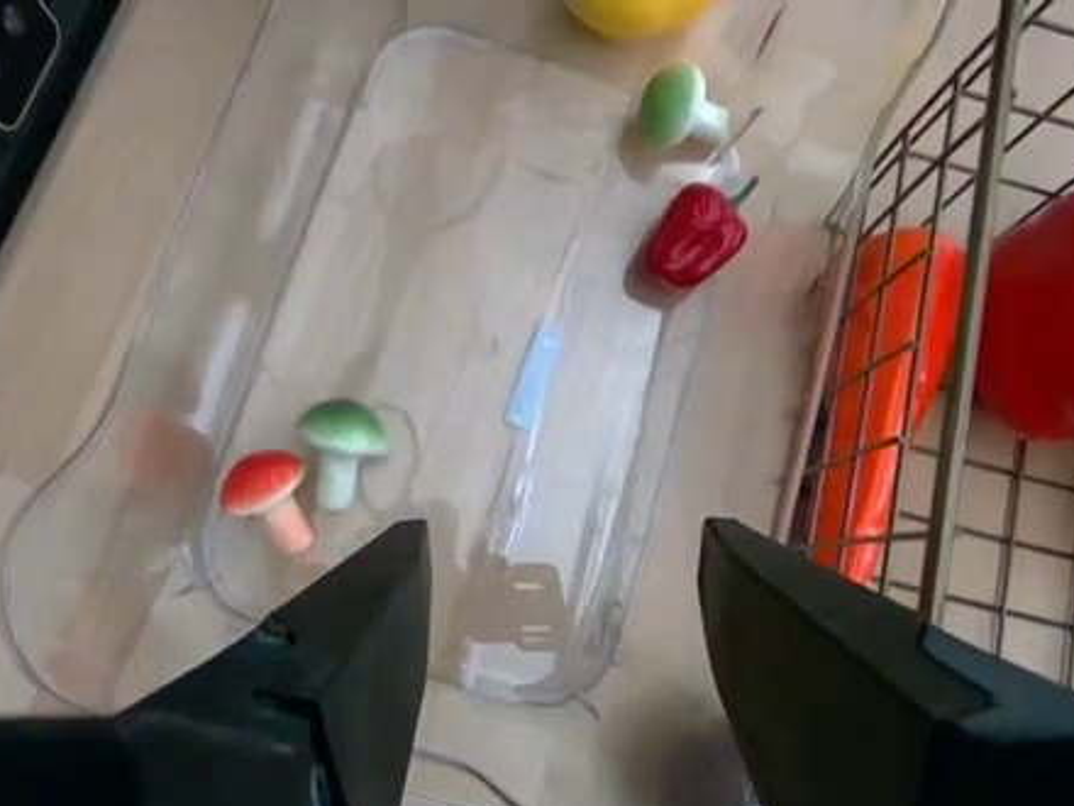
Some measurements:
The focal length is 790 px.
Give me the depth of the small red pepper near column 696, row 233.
~27.0 centimeters
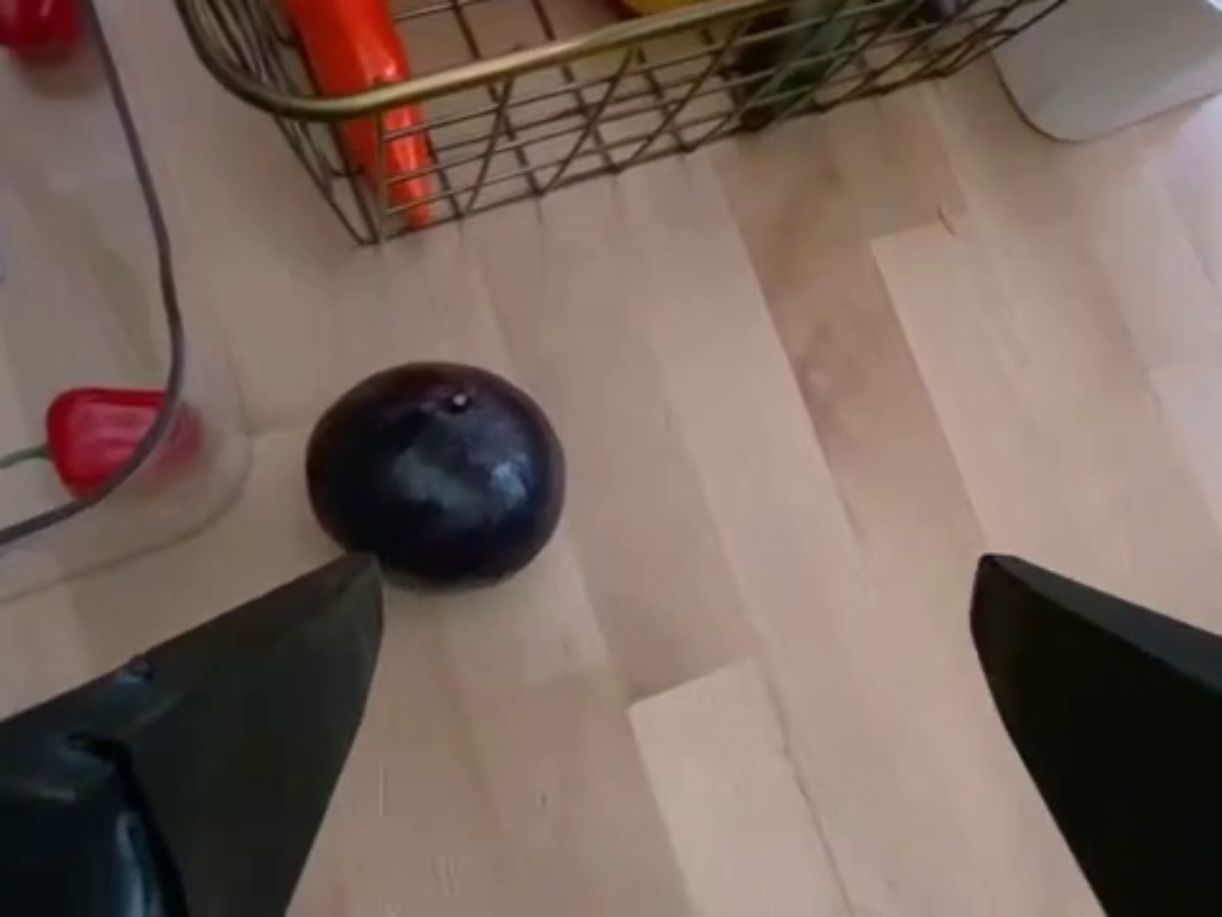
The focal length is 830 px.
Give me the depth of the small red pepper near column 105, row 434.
~21.6 centimeters
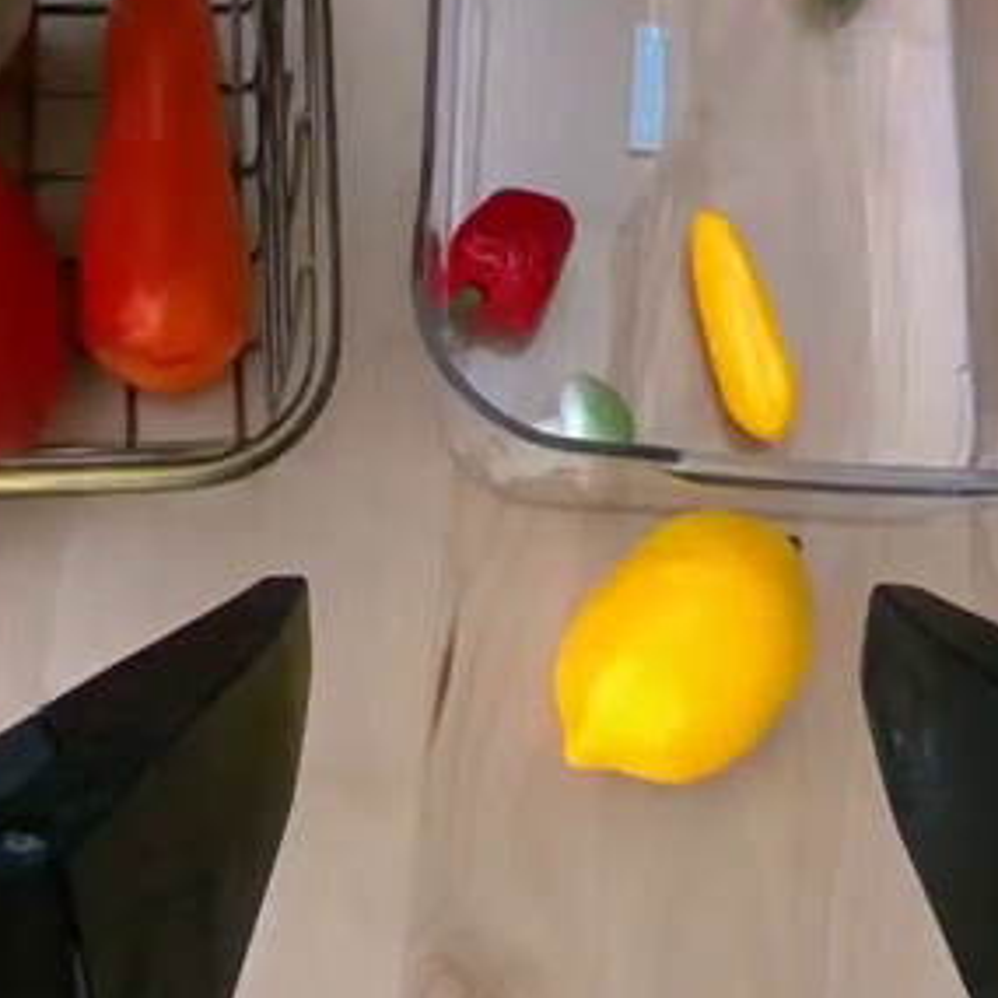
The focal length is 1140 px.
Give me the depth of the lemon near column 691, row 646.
~25.0 centimeters
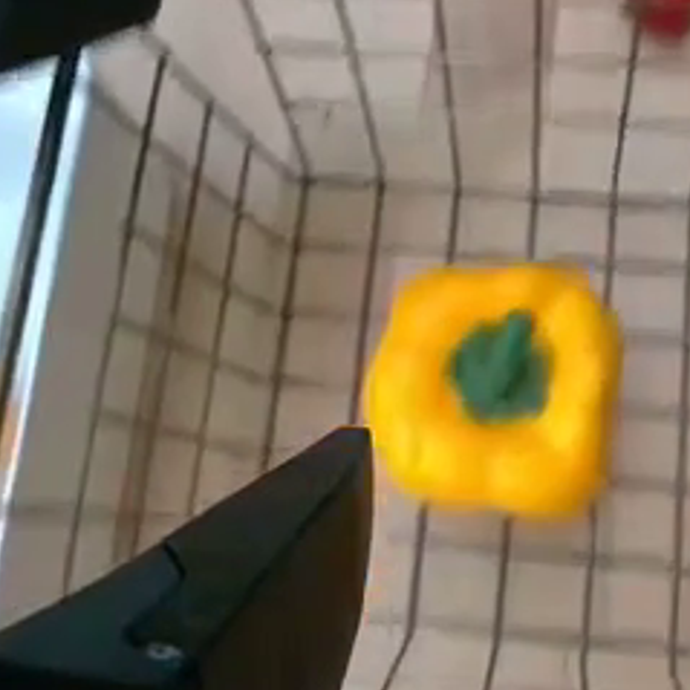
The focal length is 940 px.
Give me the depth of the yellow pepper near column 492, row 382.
~24.8 centimeters
